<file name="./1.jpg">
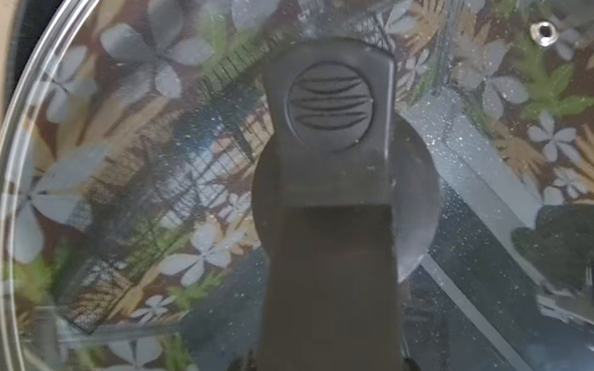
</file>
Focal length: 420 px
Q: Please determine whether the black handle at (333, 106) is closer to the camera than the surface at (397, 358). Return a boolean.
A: False
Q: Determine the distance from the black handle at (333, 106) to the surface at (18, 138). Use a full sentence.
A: Measured point to point, the black handle at (333, 106) and the surface at (18, 138) are 146 mm apart.
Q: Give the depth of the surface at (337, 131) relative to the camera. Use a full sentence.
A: The range from the camera to the surface at (337, 131) is 109 mm.
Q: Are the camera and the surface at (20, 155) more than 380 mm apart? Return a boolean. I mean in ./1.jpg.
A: False
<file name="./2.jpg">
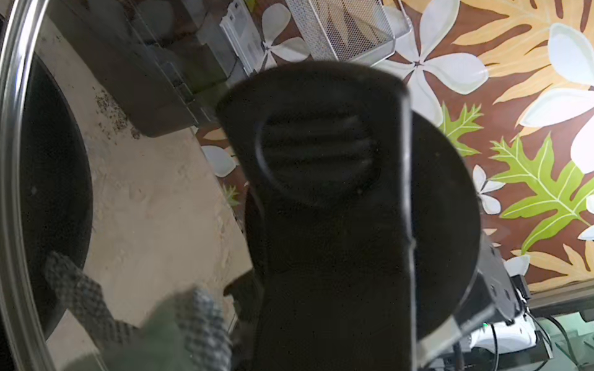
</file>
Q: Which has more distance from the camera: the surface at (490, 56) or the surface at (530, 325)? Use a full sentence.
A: Of the surface at (530, 325) and the surface at (490, 56), the one with the larger depth is the surface at (490, 56).
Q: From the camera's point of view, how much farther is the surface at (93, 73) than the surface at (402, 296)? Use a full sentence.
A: The offset in depth of the surface at (93, 73) relative to the surface at (402, 296) is 494 mm.
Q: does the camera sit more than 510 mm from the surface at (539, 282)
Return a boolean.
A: True
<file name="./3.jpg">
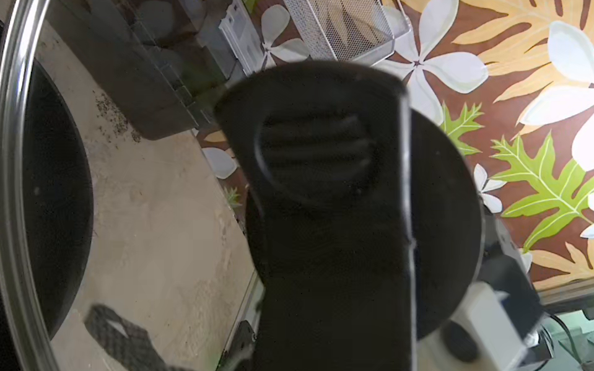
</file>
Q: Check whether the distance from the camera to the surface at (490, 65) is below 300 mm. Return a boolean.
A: False
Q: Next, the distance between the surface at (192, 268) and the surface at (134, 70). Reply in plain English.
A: Straight-line distance, the surface at (192, 268) to the surface at (134, 70): 287 mm.
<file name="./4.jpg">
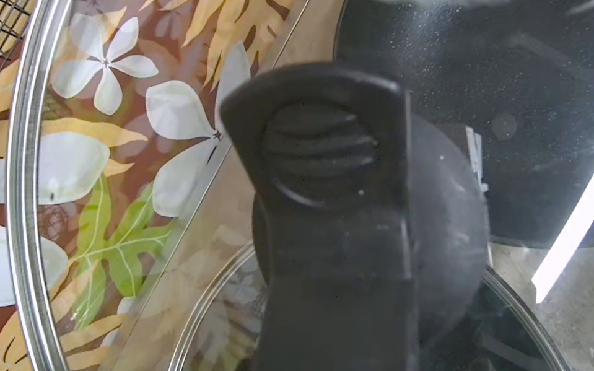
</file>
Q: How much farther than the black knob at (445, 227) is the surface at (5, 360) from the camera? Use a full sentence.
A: The surface at (5, 360) is farther from the camera than the black knob at (445, 227) by 395 mm.
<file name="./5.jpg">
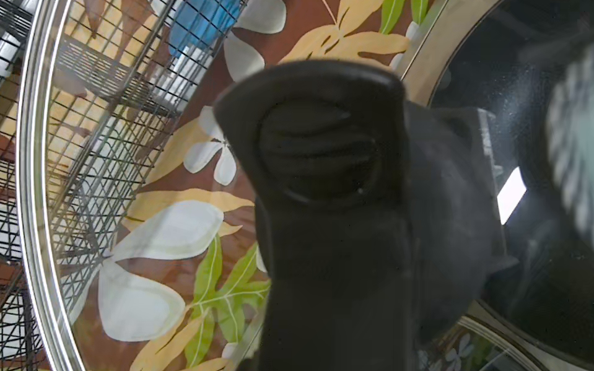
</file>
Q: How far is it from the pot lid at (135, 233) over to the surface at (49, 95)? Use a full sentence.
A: The surface at (49, 95) lies at a distance from the pot lid at (135, 233) of about 334 mm.
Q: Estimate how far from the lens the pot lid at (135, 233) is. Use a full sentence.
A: Looking through the camera, the pot lid at (135, 233) is about 487 mm away.
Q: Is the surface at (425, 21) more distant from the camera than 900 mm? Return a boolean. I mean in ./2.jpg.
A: False
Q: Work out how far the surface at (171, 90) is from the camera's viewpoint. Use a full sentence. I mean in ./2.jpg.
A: The surface at (171, 90) lies at roughly 571 mm from the camera.
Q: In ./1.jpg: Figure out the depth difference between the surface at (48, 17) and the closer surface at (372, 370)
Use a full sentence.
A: Seen from the camera, the surface at (48, 17) lies further off than the surface at (372, 370) by about 107 mm.
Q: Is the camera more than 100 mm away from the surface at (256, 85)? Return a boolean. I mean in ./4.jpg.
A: False
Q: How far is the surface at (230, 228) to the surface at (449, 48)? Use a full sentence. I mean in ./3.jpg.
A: The straight-line distance between the surface at (230, 228) and the surface at (449, 48) is 494 mm.
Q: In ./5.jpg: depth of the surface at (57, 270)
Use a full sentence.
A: The surface at (57, 270) appears at a camera distance of 184 mm.
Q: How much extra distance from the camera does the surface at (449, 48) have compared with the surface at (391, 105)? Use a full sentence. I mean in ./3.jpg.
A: Depth-wise, the surface at (449, 48) exceeds the surface at (391, 105) by 588 mm.
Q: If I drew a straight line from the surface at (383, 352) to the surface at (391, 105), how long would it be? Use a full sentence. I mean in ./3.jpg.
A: A string stretched from the surface at (383, 352) to the surface at (391, 105) would measure 42 mm.
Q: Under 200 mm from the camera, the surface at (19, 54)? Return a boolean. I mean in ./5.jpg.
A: False
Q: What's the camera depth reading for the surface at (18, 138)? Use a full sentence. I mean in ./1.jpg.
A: The scene depth at the surface at (18, 138) is 182 mm.
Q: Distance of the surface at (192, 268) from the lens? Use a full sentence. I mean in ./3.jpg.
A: The distance from the camera to the surface at (192, 268) comes out to 666 mm.
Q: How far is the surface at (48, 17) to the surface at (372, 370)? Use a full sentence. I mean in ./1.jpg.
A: The distance of the surface at (48, 17) from the surface at (372, 370) is about 196 mm.
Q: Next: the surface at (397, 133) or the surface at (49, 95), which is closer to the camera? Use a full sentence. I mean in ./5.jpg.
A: Depth-wise, of the surface at (397, 133) and the surface at (49, 95), the nearer is the surface at (397, 133).
